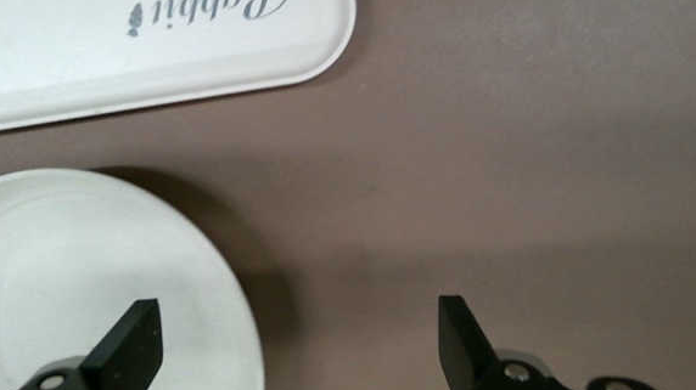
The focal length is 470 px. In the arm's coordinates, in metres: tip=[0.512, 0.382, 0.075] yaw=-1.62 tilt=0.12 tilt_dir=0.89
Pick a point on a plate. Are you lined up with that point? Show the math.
Plate: at (49, 250)
Spot straight below the gripper: (324, 244)
Gap right in the picture ≈ -0.146 m
Gap up in the picture ≈ -0.003 m
Picture right, in the arm's axes = (cos(yaw), sin(yaw)) = (cos(-1.62), sin(-1.62)) = (-0.049, -0.999)
Picture up, in the arm's axes = (-sin(yaw), cos(yaw)) = (0.999, -0.049)
Move = gap right * picture right + gap up * picture up = -0.146 * (-0.049, -0.999) + (-0.003) * (0.999, -0.049) = (0.004, 0.146) m
Target = tip + move = (0.512, 0.382) + (0.004, 0.146) = (0.516, 0.528) m
Length of the move = sqrt(0.004^2 + 0.146^2) = 0.146 m
Lined up (within 0.02 m)? 0.146 >= 0.02, so no
